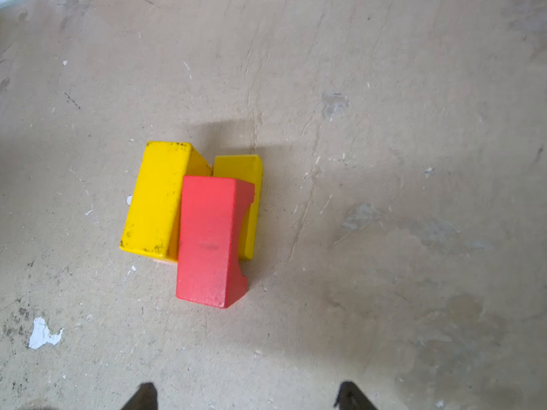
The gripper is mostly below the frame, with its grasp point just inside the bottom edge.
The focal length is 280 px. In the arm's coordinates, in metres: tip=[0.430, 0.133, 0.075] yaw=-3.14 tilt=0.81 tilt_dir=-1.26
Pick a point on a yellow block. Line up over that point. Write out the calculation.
Yellow block: at (156, 197)
Where the gripper would land: (278, 372)
Offset right in the image ≈ -0.051 m
Offset up in the image ≈ 0.081 m
Image right, in the arm's axes = (cos(yaw), sin(yaw)) = (cos(-3.14), sin(-3.14)) = (-1.000, -0.002)
Image up, in the arm's axes = (-sin(yaw), cos(yaw)) = (0.002, -1.000)
Move = offset right × image right + offset up × image up = -0.051 × (-1.000, -0.002) + 0.081 × (0.002, -1.000) = (0.051, -0.081) m
New position = tip + move = (0.430, 0.133) + (0.051, -0.081) = (0.481, 0.052) m
Length of the move = √(0.051² + (-0.081)²) = 0.096 m
Lined up to begin with (within 0.02 m)? 0.096 ≥ 0.02, so no
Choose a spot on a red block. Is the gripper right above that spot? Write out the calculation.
Red block: at (210, 237)
Where the gripper would land: (278, 372)
Offset right in the image ≈ -0.023 m
Offset up in the image ≈ 0.061 m
Image right, in the arm's axes = (cos(yaw), sin(yaw)) = (cos(-3.14), sin(-3.14)) = (-1.000, -0.002)
Image up, in the arm's axes = (-sin(yaw), cos(yaw)) = (0.002, -1.000)
Move = offset right × image right + offset up × image up = -0.023 × (-1.000, -0.002) + 0.061 × (0.002, -1.000) = (0.023, -0.061) m
New position = tip + move = (0.430, 0.133) + (0.023, -0.061) = (0.453, 0.072) m
Length of the move = √(0.023² + (-0.061)²) = 0.065 m
Lined up (within 0.02 m)? 0.065 ≥ 0.02, so no
